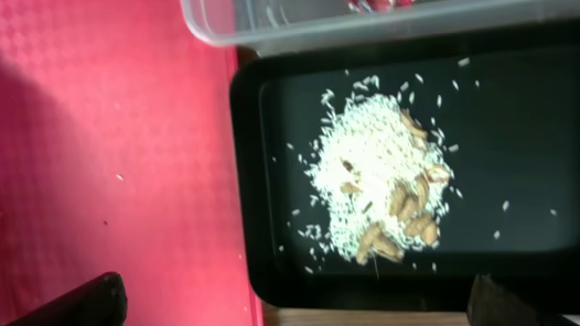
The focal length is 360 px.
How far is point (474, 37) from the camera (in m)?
0.228
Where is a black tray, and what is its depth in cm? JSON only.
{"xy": [534, 122], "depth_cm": 25.3}
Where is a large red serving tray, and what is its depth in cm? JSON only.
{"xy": [87, 83], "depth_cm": 32.7}
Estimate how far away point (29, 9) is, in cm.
33.0
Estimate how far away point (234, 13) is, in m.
0.280
